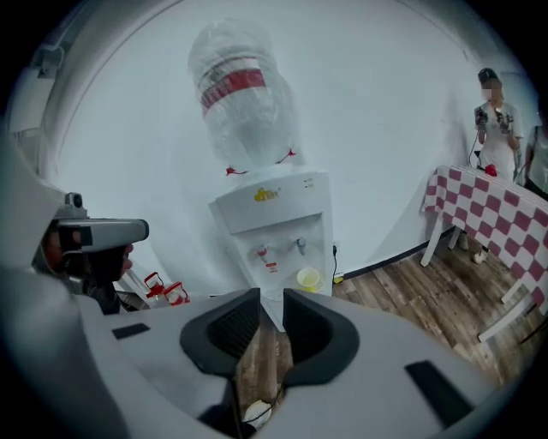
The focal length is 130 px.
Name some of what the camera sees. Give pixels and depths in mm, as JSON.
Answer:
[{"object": "dispenser", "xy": [272, 225], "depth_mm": 328}, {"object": "tap", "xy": [300, 245], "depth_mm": 332}, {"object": "cup", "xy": [307, 279], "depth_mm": 410}]

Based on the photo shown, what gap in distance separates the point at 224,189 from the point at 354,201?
60.5cm

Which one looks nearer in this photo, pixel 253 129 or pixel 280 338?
pixel 253 129

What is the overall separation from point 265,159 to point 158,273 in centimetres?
124.9

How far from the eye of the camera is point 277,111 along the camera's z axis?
0.25 m

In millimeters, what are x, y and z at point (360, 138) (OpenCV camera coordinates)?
(365, -348, 431)

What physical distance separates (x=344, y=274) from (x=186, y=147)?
1.15 m

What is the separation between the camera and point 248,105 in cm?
21.9

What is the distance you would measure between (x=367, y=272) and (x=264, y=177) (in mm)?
984

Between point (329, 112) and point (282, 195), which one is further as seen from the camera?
point (329, 112)

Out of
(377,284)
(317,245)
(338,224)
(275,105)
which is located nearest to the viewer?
(275,105)

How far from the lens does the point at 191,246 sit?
0.68 metres

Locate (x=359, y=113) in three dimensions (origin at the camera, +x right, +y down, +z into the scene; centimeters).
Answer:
(34.9, -44.2, 38.3)

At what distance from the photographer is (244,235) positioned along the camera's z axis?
0.35 metres

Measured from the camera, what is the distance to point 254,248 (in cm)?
37.9

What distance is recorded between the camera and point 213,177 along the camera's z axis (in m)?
0.51

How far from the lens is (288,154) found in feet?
1.07

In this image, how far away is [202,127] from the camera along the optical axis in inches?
16.42
